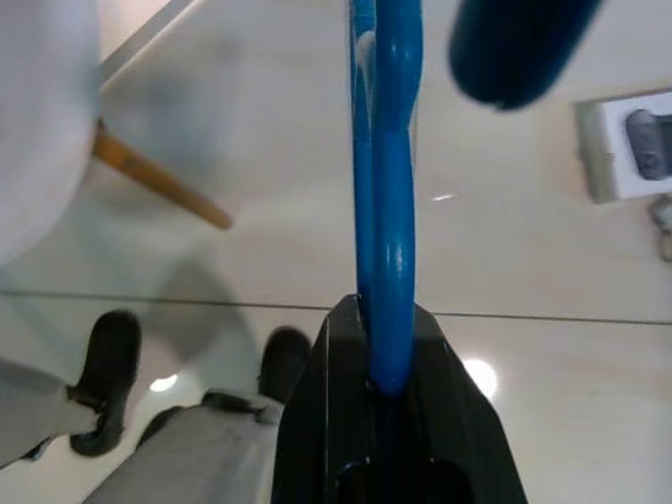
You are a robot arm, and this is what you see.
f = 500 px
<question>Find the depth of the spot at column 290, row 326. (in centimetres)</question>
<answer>65 cm</answer>
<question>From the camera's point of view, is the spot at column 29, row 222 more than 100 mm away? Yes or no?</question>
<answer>yes</answer>
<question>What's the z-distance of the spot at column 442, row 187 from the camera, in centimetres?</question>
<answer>63 cm</answer>
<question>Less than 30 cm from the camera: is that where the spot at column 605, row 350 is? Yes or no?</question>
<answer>no</answer>
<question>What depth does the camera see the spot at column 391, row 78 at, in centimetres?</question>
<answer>6 cm</answer>
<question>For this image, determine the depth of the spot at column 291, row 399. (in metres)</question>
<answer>0.07 m</answer>
